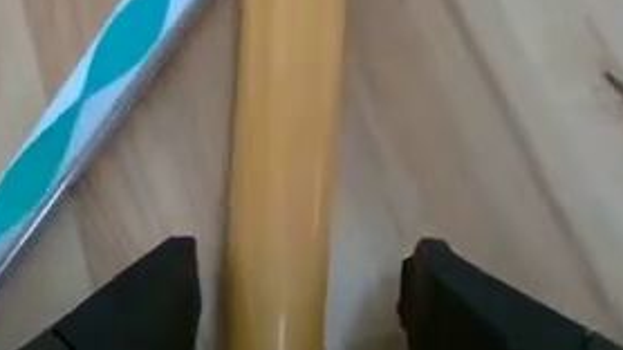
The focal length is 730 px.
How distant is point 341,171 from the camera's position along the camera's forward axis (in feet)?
0.38

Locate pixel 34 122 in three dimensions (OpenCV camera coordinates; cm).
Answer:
(-4.2, -0.8, 10.7)

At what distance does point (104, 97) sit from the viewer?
0.349 ft

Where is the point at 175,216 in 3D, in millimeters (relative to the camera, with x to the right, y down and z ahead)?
(-20, 6, 107)

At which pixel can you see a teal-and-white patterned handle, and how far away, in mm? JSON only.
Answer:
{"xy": [63, 155], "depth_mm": 102}

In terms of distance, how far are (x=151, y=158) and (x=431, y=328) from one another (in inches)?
1.87

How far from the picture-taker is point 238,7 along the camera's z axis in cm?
12.2

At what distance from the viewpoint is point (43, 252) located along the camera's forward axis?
0.10m

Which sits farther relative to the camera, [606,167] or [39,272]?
[606,167]

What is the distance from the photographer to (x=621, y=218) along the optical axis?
12.5cm

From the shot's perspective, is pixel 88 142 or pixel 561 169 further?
pixel 561 169

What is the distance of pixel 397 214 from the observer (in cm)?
11.6

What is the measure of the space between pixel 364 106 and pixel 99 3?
4.7 centimetres

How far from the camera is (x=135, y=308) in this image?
0.08 m

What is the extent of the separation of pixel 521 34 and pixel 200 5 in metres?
0.06

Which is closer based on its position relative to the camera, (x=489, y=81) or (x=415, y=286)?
(x=415, y=286)

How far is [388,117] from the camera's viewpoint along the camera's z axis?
12.2cm

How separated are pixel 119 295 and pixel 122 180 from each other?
2.9 cm
